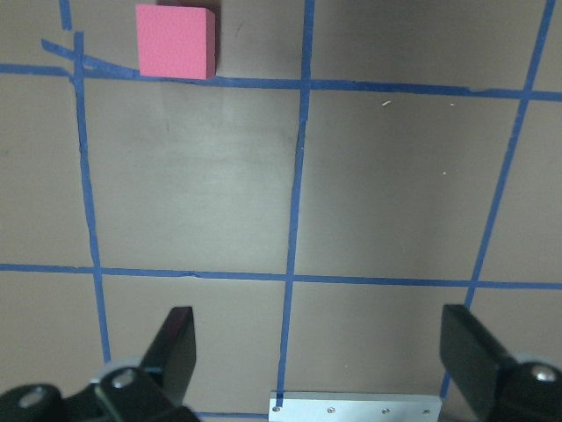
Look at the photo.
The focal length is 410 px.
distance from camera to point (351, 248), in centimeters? 51.0 cm
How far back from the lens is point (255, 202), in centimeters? 48.2 cm
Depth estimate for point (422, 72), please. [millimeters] 430 mm
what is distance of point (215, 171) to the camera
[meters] 0.465 m
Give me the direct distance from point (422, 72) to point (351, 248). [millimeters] 217 mm
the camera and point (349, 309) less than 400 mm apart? no
